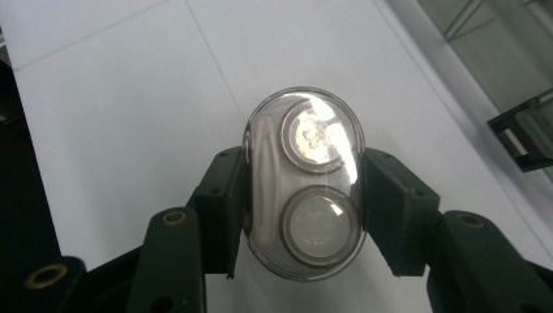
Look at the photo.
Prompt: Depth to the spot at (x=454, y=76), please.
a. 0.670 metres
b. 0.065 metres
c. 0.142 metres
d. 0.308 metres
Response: c

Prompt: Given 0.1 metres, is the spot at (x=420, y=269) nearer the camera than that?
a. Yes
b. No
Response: a

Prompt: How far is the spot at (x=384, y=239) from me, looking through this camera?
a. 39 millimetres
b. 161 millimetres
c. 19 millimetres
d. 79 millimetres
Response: d

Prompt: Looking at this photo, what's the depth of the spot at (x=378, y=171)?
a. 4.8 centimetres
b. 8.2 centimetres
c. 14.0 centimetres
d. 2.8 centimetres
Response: b

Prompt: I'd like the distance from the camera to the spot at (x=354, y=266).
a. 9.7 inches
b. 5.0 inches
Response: b

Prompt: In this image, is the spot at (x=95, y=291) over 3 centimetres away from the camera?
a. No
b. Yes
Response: b

